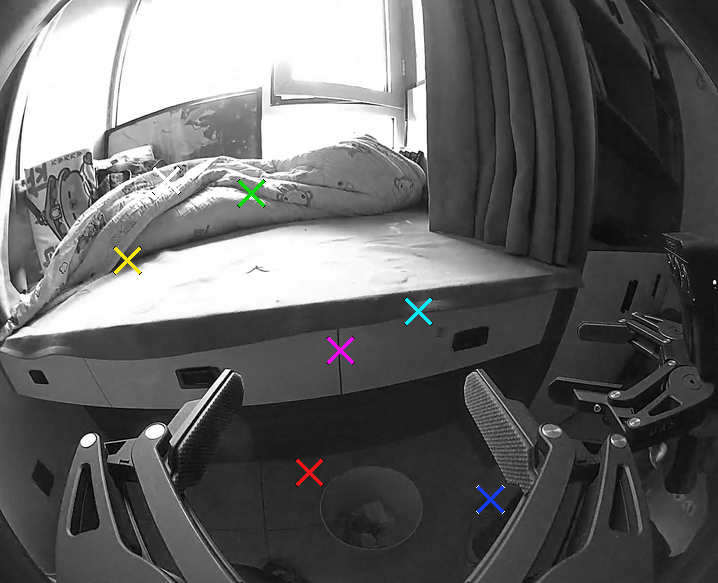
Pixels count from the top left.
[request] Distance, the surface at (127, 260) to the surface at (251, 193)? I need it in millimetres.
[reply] Around 408mm
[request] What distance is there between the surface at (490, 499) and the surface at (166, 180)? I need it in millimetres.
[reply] Around 1456mm
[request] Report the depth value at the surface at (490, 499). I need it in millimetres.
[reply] Around 681mm
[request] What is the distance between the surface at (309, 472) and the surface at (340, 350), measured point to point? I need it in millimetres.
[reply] Around 713mm
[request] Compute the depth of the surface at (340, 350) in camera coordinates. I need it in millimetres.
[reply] Around 398mm
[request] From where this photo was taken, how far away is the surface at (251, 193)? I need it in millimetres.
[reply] Around 728mm
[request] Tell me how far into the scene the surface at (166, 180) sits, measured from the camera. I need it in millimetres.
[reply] Around 620mm
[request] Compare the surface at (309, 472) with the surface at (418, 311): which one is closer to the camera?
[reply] The surface at (418, 311)
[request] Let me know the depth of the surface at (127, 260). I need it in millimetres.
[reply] Around 533mm
